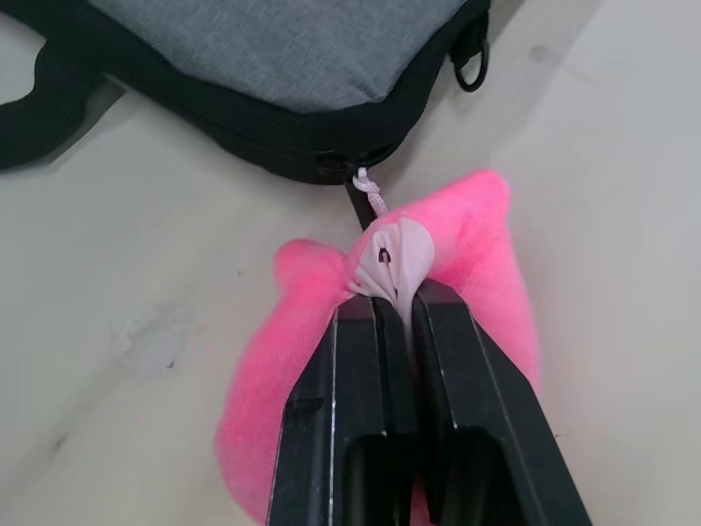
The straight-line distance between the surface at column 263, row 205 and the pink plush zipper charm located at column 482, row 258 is 85 mm.
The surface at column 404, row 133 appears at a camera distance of 127 mm.
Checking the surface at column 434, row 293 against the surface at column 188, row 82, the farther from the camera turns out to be the surface at column 188, row 82.
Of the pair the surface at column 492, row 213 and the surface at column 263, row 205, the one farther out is the surface at column 263, row 205.
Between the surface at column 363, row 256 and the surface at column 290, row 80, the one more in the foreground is the surface at column 363, row 256.
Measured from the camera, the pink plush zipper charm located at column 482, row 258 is 101 mm away.
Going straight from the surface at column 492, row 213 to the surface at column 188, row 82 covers 93 mm.
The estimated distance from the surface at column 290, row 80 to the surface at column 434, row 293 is 74 mm.
